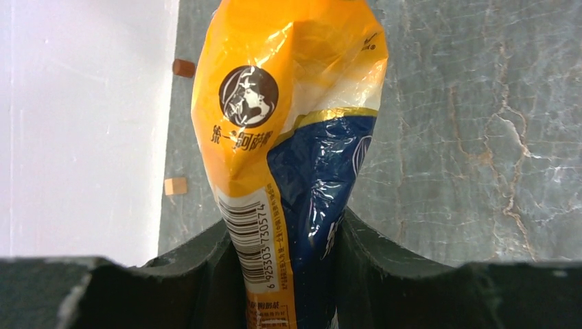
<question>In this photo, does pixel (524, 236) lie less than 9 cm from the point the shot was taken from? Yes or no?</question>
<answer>no</answer>
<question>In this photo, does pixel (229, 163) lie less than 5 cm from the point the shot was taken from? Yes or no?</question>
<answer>no</answer>
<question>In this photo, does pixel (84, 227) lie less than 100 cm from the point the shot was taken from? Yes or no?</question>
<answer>yes</answer>
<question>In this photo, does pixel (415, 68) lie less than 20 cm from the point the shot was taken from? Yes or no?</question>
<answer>no</answer>
